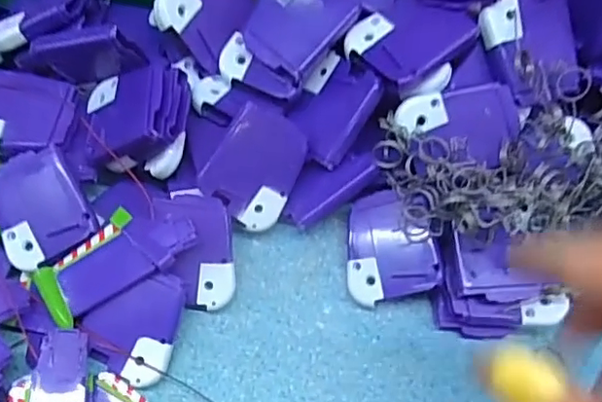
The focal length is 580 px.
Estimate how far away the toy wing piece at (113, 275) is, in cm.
32.0
